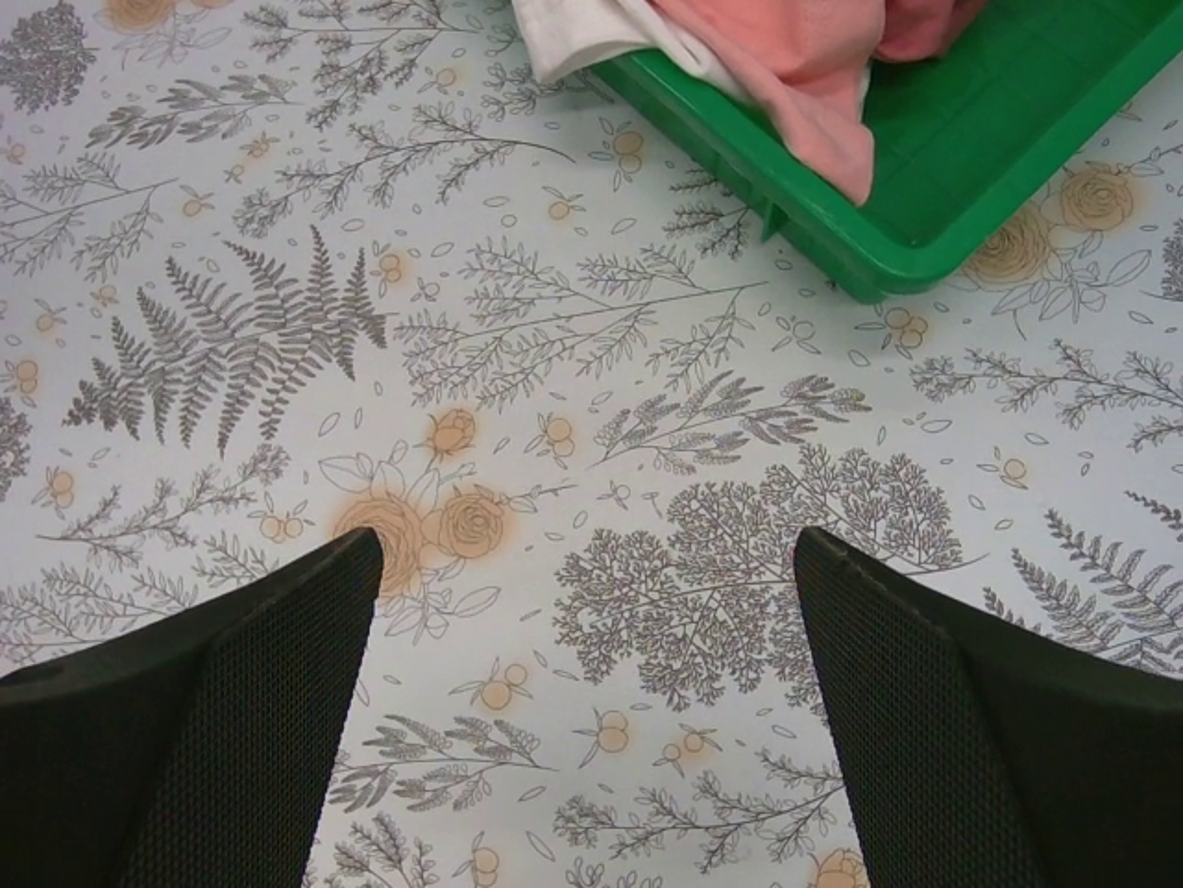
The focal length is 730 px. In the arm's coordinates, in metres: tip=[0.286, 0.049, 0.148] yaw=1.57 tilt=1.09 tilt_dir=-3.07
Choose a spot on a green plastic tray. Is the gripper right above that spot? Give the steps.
Green plastic tray: at (975, 128)
Going straight down, the gripper lands at: (639, 576)
Error right in the picture ≈ 0.141 m
Error up in the picture ≈ 0.181 m
Picture right, in the arm's axes = (cos(yaw), sin(yaw)) = (cos(1.57), sin(1.57)) = (0.001, 1.000)
Picture up, in the arm's axes = (-sin(yaw), cos(yaw)) = (-1.000, 0.001)
Move = error right * picture right + error up * picture up = 0.141 * (0.001, 1.000) + 0.181 * (-1.000, 0.001) = (-0.181, 0.141) m
New position = tip + move = (0.286, 0.049) + (-0.181, 0.141) = (0.105, 0.190) m
Length of the move = sqrt((-0.181)^2 + 0.141^2) = 0.229 m
Lined up (within 0.02 m)? 0.229 >= 0.02, so no
